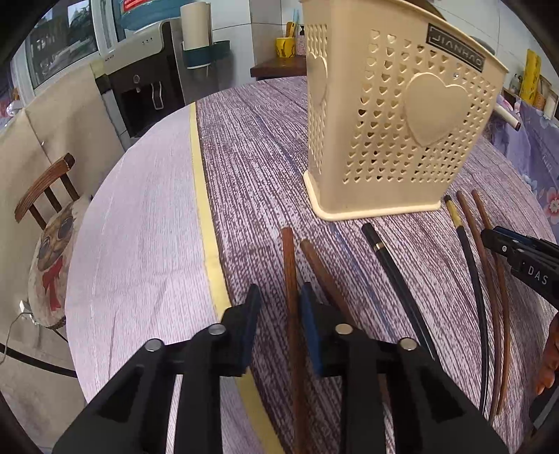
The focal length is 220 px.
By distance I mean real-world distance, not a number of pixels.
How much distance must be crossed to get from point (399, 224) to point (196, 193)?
177 millimetres

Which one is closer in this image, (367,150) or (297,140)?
(367,150)

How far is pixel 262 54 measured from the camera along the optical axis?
61.4cm

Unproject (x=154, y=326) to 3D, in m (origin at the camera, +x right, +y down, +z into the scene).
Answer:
(-0.082, 0.060, 0.113)

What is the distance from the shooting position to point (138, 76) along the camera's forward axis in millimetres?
425

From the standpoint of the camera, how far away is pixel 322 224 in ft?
0.514

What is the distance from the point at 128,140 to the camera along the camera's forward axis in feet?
2.142

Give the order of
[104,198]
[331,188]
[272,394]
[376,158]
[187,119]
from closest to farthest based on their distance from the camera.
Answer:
[272,394], [376,158], [331,188], [104,198], [187,119]

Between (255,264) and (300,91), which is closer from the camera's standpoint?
(255,264)

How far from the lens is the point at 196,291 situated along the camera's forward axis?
128 millimetres

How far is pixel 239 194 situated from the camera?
0.178 metres

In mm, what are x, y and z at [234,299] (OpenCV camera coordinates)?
(-28, 40, 126)

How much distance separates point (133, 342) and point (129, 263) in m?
0.065

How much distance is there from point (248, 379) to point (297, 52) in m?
1.083

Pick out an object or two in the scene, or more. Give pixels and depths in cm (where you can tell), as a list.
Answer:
- dog cushion (52,238)
- cream perforated utensil basket (395,115): 8.8 cm
- black chopstick (391,269): 12.8 cm
- purple tablecloth (252,147): 22.1 cm
- brown chopstick (290,279): 12.7 cm

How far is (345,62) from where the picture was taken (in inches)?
2.64

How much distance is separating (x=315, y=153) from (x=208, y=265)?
109mm

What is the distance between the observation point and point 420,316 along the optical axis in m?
0.108
